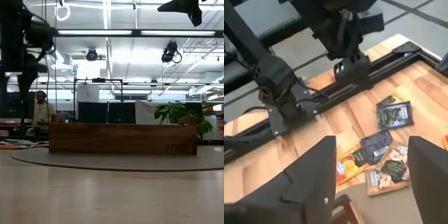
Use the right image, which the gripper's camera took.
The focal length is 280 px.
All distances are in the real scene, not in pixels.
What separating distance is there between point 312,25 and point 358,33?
73 millimetres

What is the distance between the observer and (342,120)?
0.661 meters

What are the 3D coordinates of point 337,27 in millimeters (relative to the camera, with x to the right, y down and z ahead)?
(3, -132, 430)

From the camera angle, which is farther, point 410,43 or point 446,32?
point 446,32

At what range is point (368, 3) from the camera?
0.370m

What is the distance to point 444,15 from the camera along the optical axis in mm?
2564

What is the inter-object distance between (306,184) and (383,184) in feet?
1.452

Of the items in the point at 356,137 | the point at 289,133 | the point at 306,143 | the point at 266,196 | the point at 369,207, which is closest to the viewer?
the point at 266,196

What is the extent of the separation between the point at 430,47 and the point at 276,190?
2409 millimetres

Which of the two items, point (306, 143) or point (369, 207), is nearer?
point (369, 207)

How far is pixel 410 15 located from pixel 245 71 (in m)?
2.360

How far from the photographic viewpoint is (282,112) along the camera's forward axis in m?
0.683

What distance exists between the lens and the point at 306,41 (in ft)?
10.597

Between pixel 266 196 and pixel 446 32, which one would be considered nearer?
pixel 266 196

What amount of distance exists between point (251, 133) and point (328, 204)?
0.685 m

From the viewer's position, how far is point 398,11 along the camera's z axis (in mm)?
2982

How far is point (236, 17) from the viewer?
22.26 inches

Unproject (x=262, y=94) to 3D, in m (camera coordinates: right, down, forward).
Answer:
(-0.171, -0.041, 0.654)

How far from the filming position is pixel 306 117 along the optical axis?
69.8cm

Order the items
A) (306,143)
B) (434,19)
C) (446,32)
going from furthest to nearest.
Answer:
(434,19) > (446,32) > (306,143)

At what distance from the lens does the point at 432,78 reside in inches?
25.56

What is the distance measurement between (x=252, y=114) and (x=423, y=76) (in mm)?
495

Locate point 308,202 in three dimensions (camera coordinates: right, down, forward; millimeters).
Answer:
(-6, 19, 60)
